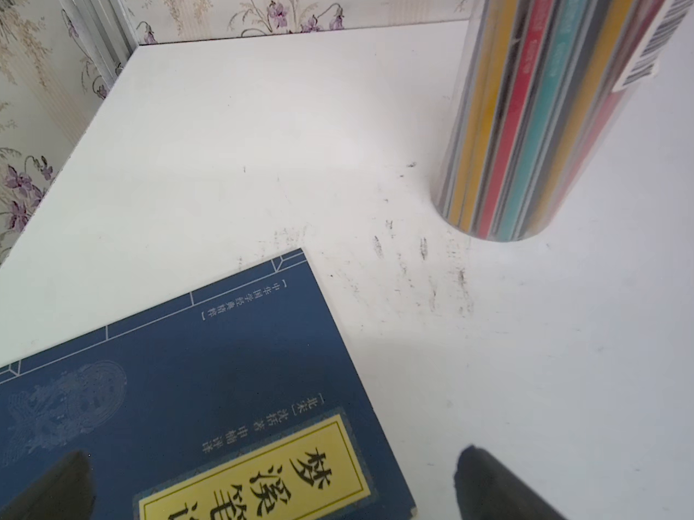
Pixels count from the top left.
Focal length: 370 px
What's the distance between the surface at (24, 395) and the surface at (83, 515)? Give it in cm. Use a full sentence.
The estimated distance from the surface at (83, 515) to the surface at (24, 395) is 13.3 centimetres.
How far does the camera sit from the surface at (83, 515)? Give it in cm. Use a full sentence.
From where the picture was taken, the surface at (83, 515) is about 7.8 centimetres away.
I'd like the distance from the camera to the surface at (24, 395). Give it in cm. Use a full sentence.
In camera coordinates, the surface at (24, 395) has a depth of 16.3 centimetres.
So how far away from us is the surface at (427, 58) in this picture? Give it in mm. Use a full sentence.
The surface at (427, 58) lies at roughly 324 millimetres from the camera.
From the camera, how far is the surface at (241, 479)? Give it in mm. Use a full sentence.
From where the picture was taken, the surface at (241, 479) is about 146 millimetres away.
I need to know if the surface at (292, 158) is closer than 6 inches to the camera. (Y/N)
N
